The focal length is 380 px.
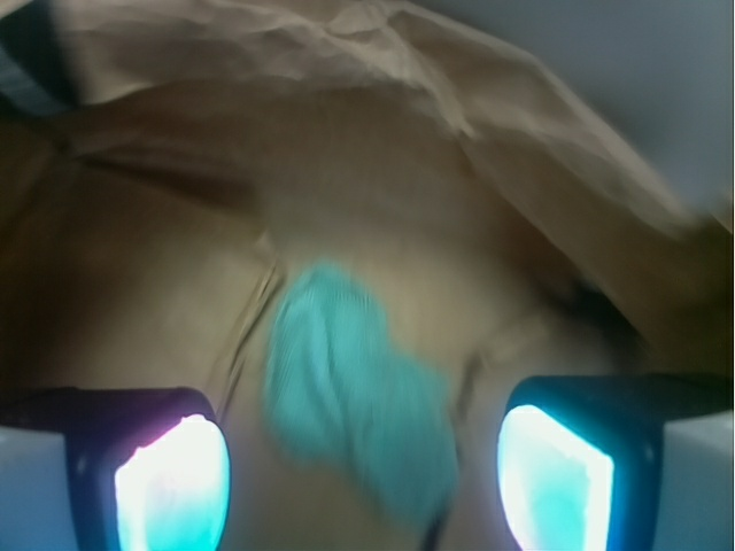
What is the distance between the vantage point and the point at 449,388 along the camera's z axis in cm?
16.4

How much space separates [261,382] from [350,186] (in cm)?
8.9

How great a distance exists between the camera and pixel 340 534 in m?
0.151

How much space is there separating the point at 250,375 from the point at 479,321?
102 millimetres

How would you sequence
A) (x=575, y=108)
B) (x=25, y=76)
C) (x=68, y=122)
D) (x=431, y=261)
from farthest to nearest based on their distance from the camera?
(x=431, y=261), (x=68, y=122), (x=575, y=108), (x=25, y=76)

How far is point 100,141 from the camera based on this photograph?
133 mm

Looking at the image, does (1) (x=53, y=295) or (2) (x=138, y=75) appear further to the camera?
(1) (x=53, y=295)

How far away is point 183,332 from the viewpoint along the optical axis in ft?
0.485

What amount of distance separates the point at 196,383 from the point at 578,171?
0.146m

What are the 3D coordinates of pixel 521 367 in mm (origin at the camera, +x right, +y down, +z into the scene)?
(79, 40, 171)

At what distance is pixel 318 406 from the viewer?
0.148 meters

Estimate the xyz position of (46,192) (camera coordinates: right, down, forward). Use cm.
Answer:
(-11.8, -3.5, 13.9)

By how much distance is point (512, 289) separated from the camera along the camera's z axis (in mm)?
174

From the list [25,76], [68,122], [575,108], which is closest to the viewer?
[25,76]

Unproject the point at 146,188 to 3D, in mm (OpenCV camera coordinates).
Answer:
(-83, -38, 152)

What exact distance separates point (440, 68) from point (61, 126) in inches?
4.79

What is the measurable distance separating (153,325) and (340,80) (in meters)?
0.117

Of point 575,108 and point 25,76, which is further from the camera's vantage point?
point 575,108

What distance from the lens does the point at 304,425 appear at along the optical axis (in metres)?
0.147

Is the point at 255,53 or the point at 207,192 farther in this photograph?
the point at 207,192

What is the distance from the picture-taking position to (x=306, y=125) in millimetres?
139

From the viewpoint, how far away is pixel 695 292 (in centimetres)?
9.7

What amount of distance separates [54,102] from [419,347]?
0.478 feet
